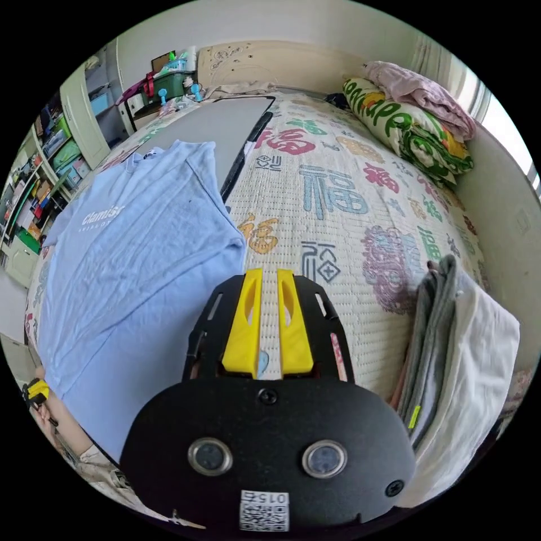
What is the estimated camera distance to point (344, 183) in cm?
67.0

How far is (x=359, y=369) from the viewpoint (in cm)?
38.3

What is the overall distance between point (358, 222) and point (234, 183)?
0.54 metres

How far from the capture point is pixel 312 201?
598mm

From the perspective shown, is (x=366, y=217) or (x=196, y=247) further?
(x=366, y=217)

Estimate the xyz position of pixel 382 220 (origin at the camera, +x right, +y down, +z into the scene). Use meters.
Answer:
(0.502, -0.258, 0.601)

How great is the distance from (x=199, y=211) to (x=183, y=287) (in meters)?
0.26

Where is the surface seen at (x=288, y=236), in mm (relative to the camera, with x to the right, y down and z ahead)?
(56, -137, 528)

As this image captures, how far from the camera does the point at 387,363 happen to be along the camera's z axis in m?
0.39

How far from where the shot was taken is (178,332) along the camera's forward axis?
37.0 centimetres

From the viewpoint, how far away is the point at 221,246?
0.45m

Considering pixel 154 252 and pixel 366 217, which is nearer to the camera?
pixel 154 252

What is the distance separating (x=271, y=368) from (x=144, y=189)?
0.89 metres

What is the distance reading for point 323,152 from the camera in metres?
0.79

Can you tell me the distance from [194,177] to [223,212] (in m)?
0.27

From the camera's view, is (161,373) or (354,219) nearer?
(161,373)

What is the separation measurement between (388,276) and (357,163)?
781mm

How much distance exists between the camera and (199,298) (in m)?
0.41

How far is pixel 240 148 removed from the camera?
69.0 cm

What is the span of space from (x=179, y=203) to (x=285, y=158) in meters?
0.59

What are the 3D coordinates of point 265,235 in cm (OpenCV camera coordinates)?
(-2.1, -13.7, 52.4)
